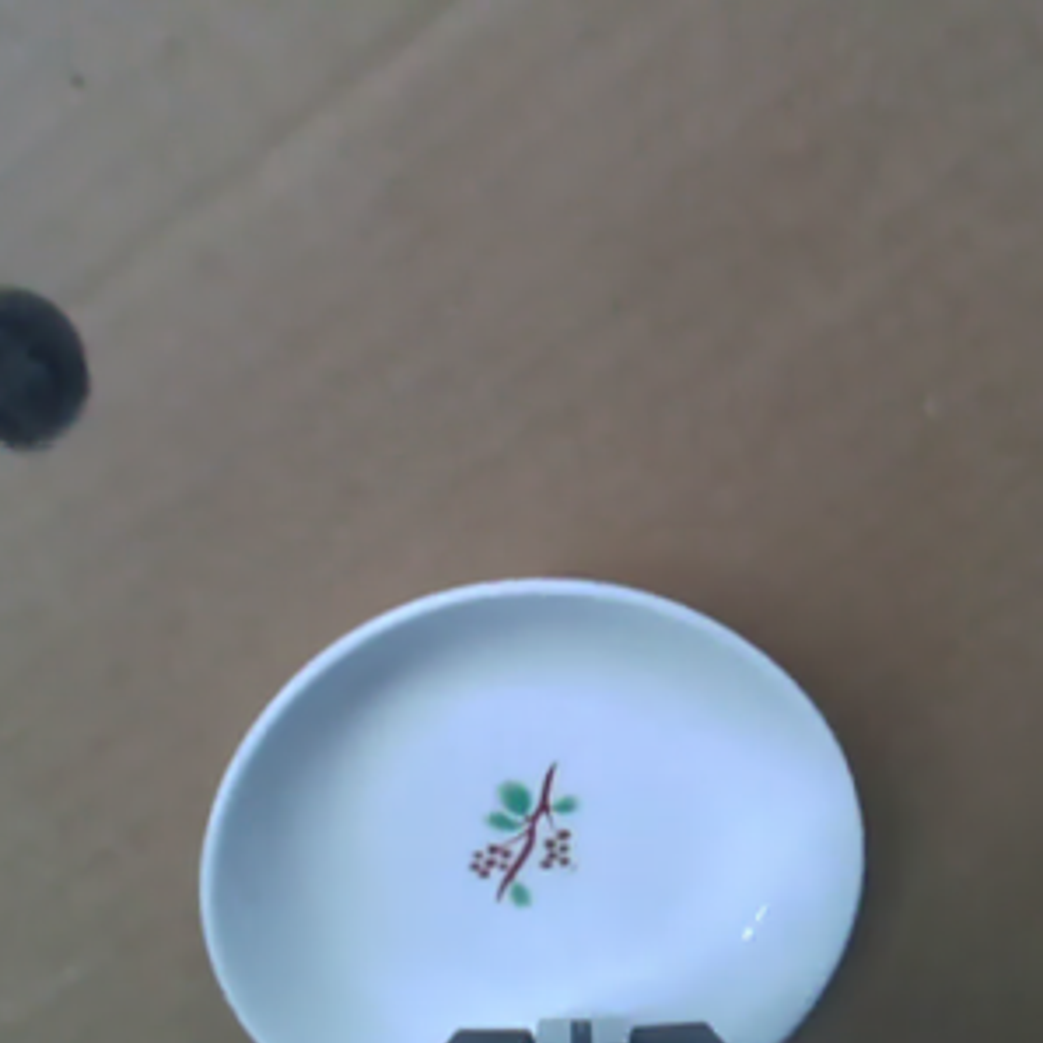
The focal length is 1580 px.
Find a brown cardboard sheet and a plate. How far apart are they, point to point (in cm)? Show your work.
Brown cardboard sheet: at (747, 306), depth ≈ 23.2 cm
Plate: at (537, 834), depth ≈ 24.1 cm
Gap in the image plane ≈ 8.5 cm
Depth gap = 24.1 - 23.2 = 0.9 cm
Distance = sqrt(gap in the image plane^2 + depth gap^2) = sqrt(8.5^2 + 0.9^2) = 8.5 cm
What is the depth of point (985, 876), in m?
0.277
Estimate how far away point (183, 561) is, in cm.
23.7
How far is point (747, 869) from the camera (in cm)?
24.4
